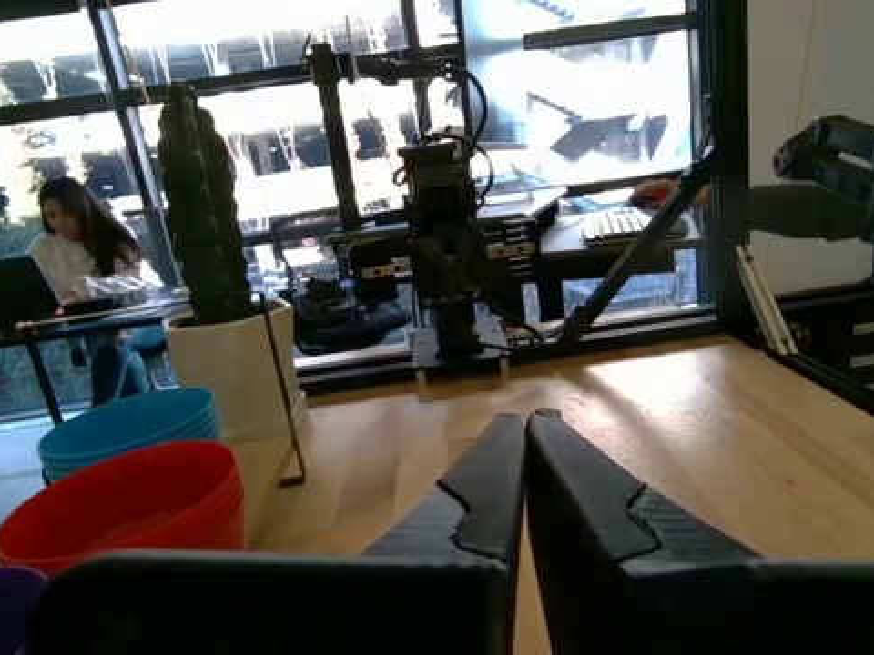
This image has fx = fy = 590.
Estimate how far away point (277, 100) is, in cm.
321.9
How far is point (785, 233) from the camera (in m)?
0.801
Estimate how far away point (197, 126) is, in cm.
57.2
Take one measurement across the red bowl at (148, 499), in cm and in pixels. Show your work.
Physical span ≈ 12.3 cm
Opposite edges: (3, 523), (241, 490)
Span in the image = √((241 - 3)² + (523 - 490)²) = 240 px
